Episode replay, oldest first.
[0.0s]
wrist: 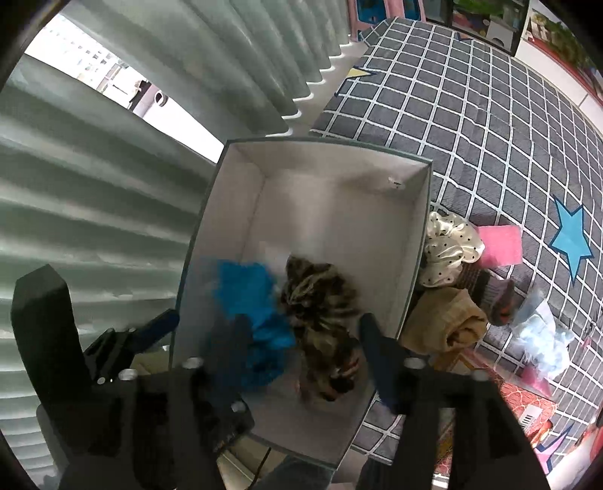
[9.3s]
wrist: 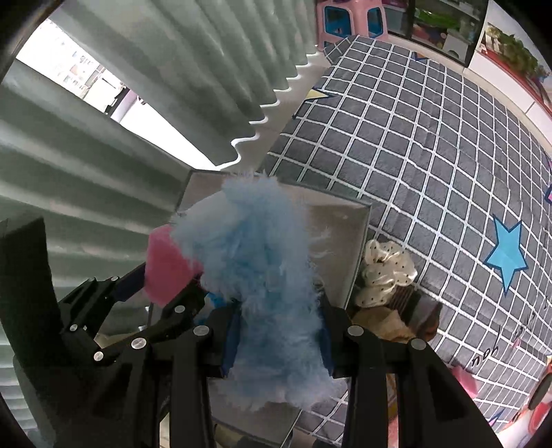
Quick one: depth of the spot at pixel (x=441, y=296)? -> About 22.1cm.
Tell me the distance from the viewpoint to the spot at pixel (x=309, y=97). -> About 31.4cm.
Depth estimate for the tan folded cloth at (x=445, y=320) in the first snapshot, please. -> About 16.5cm.
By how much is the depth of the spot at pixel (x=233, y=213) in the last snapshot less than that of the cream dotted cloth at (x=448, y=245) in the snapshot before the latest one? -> 8.7cm.
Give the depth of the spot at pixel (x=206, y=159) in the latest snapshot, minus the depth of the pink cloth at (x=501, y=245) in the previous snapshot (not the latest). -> 75.2cm.
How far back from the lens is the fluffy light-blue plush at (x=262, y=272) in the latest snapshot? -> About 9.7cm.
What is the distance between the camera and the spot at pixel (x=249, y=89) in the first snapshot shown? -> About 64.0cm.
